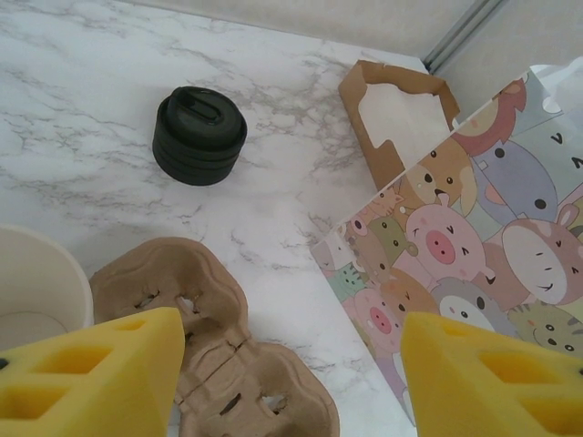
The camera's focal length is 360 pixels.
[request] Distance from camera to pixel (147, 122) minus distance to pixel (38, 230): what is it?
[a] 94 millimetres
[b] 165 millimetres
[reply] [a]
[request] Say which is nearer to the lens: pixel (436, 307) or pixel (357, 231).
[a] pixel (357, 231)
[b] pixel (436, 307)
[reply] [b]
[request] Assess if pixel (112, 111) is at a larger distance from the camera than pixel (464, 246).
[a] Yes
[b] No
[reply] [a]
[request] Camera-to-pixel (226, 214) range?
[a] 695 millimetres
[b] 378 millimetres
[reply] [b]
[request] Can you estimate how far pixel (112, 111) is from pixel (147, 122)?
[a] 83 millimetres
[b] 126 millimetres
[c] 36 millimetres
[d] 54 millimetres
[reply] [c]
